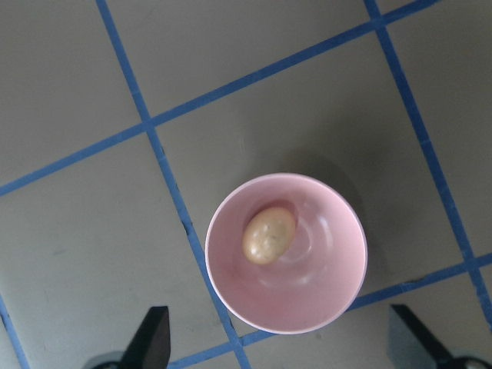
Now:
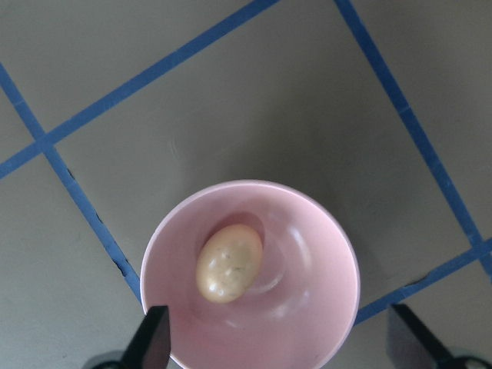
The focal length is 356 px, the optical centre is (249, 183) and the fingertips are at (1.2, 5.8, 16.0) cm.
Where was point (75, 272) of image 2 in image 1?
[152, 225]
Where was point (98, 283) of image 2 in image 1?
[167, 237]
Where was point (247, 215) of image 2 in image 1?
[287, 202]
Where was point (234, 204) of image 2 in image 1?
[279, 192]
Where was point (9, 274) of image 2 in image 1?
[103, 218]
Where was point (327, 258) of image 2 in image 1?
[345, 244]
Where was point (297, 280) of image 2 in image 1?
[318, 259]
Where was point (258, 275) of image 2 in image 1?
[288, 250]
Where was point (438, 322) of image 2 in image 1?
[427, 316]
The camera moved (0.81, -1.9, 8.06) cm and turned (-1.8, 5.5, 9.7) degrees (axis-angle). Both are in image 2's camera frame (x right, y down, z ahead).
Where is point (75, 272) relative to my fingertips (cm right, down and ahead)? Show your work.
Match in image 1: (152, 225)
Lens distortion: small
With the camera's turn undone = (152, 225) rotated by (1.8, -5.5, -9.7) degrees = (123, 234)
Disparity in x = 123 - 75 = 48 px
Pixels from centre = 123 - 249 = -126 px
Depth = (focal length * move right - pixels from centre * move ahead) / disparity = (356 * 0.81 - (-126) * 8.06) / 48 = (288.36 - (-1015.56)) / 48 = 1303.92 / 48 = 27.2 cm
Right of the camera = (x - centre x) * depth / focal length = (75 - 249) * 27.2 / 356 = -13.3 cm
Down from the camera = (y - centre y) * depth / focal length = (272 - 183) * 27.2 / 356 = 6.8 cm
Offset = (right, down, depth) - fingertips = (-13.3, 6.8, 27.2) - (1.2, 5.8, 16.0) = (-14.5, 1.0, 11.2) cm
Between the fingers? no
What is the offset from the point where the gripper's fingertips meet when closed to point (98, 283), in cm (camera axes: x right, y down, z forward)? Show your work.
Match in image 1: (167, 237)
Lens distortion: small
With the camera's turn undone = (167, 237) rotated by (1.8, -5.5, -9.7) degrees = (140, 243)
Disparity in x = 140 - 98 = 42 px
Pixels from centre = 140 - 249 = -109 px
Depth = (focal length * move right - pixels from centre * move ahead) / disparity = (356 * 0.81 - (-109) * 8.06) / 42 = (288.36 - (-878.54)) / 42 = 1166.9 / 42 = 27.8 cm
Right of the camera = (x - centre x) * depth / focal length = (98 - 249) * 27.8 / 356 = -11.8 cm
Down from the camera = (y - centre y) * depth / focal length = (283 - 183) * 27.8 / 356 = 7.8 cm
Offset = (right, down, depth) - fingertips = (-11.8, 7.8, 27.8) - (1.2, 5.8, 16.0) = (-13.0, 2.0, 11.8) cm
Between the fingers? no
